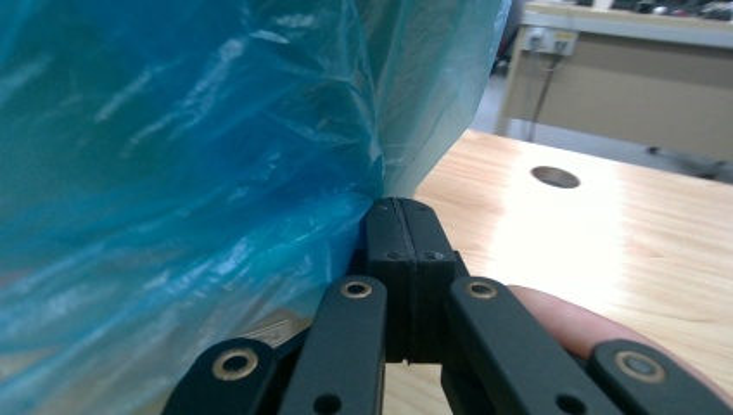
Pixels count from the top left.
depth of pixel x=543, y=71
141.9 centimeters
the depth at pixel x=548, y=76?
141.1 centimeters
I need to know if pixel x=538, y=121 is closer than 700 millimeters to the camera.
nope
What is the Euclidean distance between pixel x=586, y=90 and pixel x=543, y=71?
17.2 centimeters
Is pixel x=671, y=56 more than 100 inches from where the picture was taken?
nope
